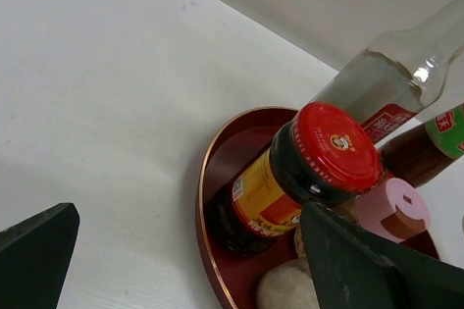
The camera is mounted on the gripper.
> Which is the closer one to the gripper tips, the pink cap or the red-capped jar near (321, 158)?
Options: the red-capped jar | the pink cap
the red-capped jar
